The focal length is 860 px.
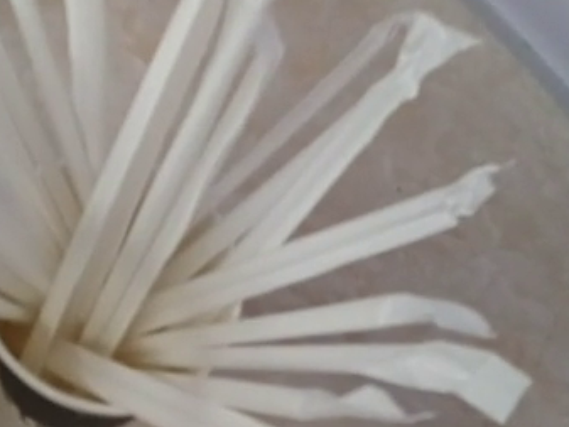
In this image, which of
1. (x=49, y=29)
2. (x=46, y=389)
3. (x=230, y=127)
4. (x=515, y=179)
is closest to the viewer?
(x=230, y=127)

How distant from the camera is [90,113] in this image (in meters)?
0.248

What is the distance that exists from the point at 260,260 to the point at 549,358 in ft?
0.801

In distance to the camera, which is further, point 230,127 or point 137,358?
point 137,358

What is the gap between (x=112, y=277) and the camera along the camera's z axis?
273 mm

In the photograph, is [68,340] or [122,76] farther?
[122,76]

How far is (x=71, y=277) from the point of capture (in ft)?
0.889

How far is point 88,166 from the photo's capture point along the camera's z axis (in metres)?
0.261

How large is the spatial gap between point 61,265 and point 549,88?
15.00 inches

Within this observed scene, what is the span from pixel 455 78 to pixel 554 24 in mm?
96

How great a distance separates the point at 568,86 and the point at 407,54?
0.383 m

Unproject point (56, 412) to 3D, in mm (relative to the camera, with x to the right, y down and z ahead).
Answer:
(-78, 69, 285)

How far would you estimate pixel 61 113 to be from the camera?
25.2cm

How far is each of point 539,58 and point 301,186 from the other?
0.367 meters

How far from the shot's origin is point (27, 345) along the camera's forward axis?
0.293m

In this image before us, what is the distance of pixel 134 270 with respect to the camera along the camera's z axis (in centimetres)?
26.8

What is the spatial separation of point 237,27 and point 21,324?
142mm

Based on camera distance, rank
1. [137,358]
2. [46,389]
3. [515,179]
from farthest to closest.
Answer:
[515,179], [137,358], [46,389]

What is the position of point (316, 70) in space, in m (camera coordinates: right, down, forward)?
(0.018, -0.080, 0.480)

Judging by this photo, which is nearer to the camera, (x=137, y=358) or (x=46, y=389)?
(x=46, y=389)

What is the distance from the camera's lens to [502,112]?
0.515 metres

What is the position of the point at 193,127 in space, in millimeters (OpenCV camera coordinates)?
(-24, -23, 225)

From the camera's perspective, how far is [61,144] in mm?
257
